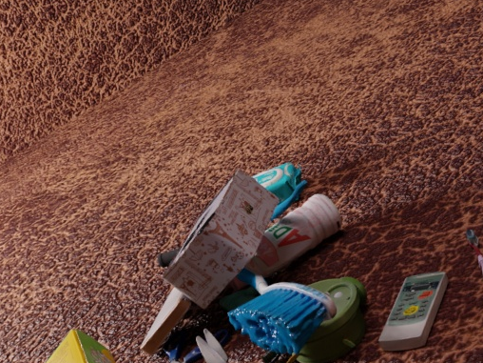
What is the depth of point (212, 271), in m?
1.232
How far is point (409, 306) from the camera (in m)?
1.052
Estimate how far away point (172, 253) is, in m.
1.498
